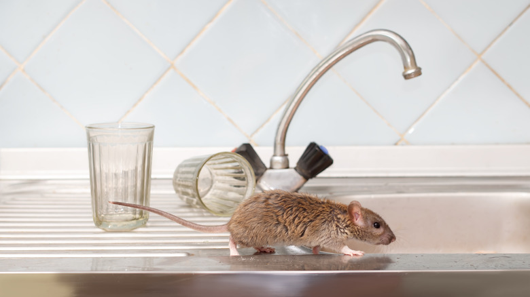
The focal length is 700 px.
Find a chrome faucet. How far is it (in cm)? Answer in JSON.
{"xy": [279, 156], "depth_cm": 79.0}
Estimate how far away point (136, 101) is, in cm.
90.0
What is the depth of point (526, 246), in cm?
79.2
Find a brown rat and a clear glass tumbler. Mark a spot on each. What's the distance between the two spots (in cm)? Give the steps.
Brown rat: at (293, 222), depth ≈ 62.6 cm
Clear glass tumbler: at (119, 173), depth ≈ 67.0 cm
Gap across the image ≈ 17.1 cm
Depth gap = 67.0 - 62.6 = 4.4 cm
Distance = √(gap across the image² + depth gap²) = √(17.1² + 4.4²) = 17.7 cm
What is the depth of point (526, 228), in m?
0.797
